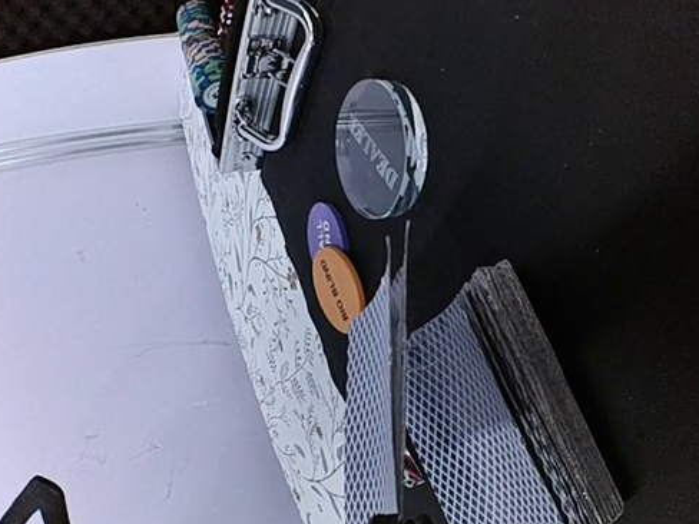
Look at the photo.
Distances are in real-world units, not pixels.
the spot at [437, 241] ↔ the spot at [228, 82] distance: 19 cm
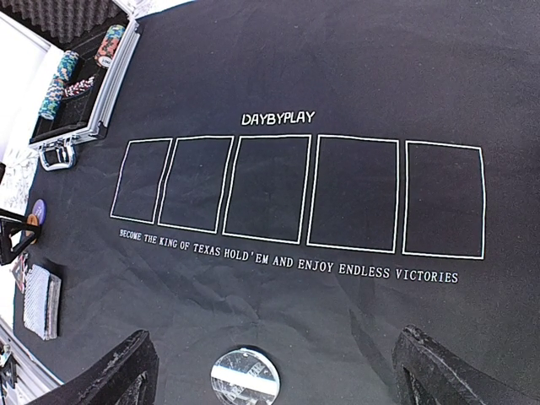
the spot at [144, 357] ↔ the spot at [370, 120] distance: 24 cm
